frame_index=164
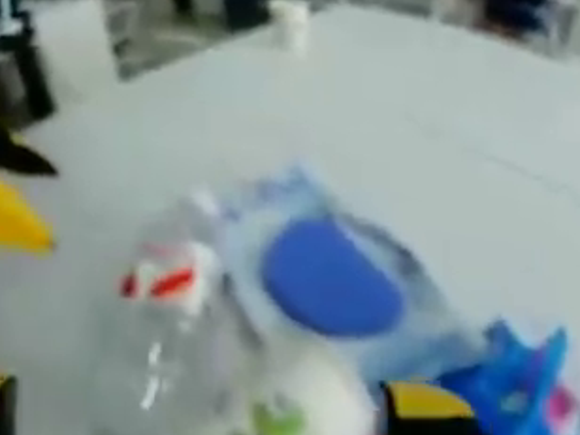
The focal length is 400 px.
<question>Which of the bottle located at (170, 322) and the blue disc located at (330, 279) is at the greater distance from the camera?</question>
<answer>The farther one is the blue disc.</answer>
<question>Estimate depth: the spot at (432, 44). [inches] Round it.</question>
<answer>It's roughly 28 in from the lens.</answer>
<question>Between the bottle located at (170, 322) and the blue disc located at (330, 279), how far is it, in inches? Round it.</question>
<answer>Looks like 5 in.</answer>
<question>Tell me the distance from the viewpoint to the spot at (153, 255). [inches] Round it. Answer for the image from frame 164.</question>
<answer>Looks like 9 in.</answer>
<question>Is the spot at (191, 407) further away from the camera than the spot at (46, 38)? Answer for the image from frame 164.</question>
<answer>no</answer>
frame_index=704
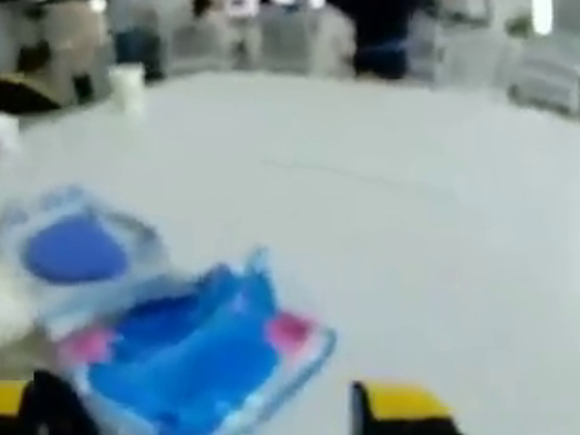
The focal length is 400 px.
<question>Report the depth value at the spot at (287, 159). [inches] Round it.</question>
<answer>Around 19 in.</answer>
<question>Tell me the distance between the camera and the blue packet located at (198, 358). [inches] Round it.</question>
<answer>7 in, roughly.</answer>
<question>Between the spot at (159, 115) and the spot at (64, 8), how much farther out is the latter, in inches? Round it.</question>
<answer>by 119 in</answer>
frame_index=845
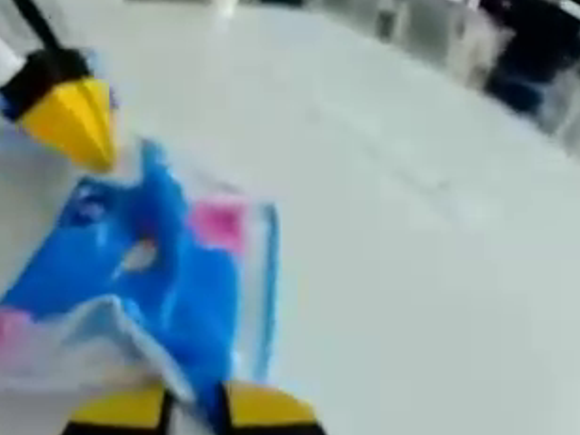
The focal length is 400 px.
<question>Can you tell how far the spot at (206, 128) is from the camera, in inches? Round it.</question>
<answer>The depth is 13 in.</answer>
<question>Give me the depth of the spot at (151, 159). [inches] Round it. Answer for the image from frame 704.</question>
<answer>About 19 in.</answer>
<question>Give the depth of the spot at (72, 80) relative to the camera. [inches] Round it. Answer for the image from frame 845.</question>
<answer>That's 6 in.</answer>
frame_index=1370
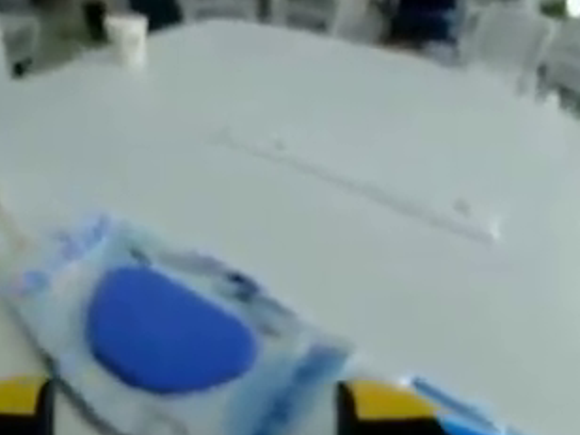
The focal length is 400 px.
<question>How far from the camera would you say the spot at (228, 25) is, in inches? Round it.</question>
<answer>Depth: 36 in.</answer>
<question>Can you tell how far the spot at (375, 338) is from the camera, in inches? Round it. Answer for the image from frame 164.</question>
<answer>About 9 in from the camera.</answer>
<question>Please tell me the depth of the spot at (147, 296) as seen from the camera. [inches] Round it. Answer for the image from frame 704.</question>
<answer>Depth: 9 in.</answer>
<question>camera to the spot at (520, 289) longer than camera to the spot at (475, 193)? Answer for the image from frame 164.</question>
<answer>no</answer>
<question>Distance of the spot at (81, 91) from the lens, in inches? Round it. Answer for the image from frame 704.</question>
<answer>Roughly 161 in from the viewpoint.</answer>
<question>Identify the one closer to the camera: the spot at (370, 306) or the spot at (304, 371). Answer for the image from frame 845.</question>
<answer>The spot at (304, 371) sits closer.</answer>
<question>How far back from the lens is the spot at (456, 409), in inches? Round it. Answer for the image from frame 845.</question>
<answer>The spot at (456, 409) sits about 7 in away.</answer>
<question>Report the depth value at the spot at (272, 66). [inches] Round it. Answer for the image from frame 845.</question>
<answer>I'd say 20 in.</answer>
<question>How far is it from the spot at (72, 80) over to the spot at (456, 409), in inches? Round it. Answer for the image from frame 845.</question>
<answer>Just about 10 in.</answer>
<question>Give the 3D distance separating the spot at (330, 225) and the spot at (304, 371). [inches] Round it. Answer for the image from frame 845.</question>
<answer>Around 4 in.</answer>
